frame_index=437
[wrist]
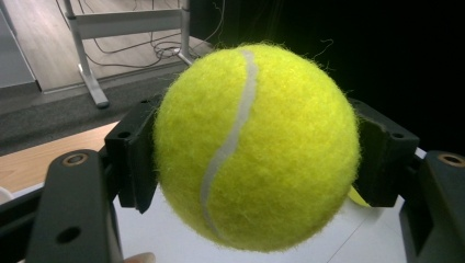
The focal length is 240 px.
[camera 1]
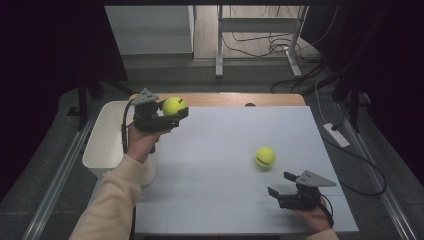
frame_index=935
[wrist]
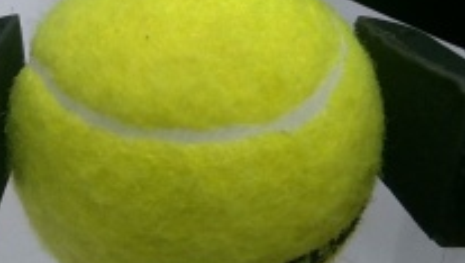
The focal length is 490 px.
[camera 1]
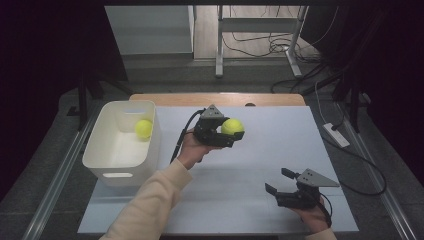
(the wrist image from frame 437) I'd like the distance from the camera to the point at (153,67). 6.2ft
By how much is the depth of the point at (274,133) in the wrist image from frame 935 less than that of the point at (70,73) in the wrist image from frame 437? 5.2ft
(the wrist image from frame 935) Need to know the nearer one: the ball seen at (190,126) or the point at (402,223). The ball seen at (190,126)
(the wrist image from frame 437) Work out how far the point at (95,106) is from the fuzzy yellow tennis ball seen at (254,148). 5.3ft
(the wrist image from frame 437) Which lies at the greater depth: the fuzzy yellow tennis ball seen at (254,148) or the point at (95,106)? The point at (95,106)
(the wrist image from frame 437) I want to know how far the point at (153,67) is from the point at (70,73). 1.8ft
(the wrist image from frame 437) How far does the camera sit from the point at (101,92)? 4.9ft
